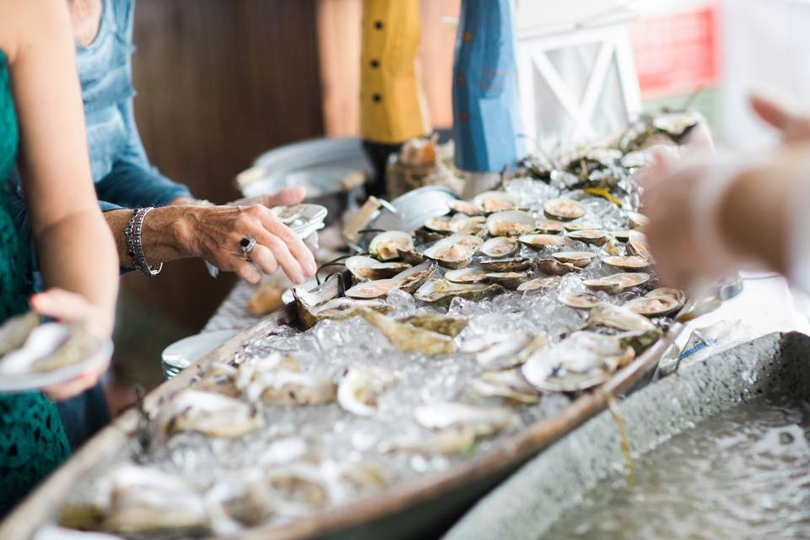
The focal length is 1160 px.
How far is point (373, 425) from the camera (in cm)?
93.5
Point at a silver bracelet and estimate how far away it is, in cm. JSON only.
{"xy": [137, 243], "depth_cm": 123.3}
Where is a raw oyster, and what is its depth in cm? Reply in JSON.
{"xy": [576, 362], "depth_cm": 99.1}
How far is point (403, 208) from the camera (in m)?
1.353
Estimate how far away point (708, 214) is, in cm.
86.1
